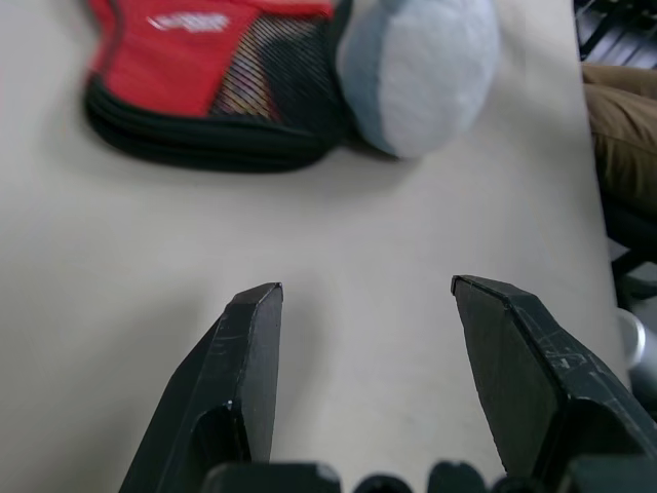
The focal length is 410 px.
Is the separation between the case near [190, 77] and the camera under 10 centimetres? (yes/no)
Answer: no
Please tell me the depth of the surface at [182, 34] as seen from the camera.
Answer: 0.196 metres
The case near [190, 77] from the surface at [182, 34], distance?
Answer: 0.032 metres
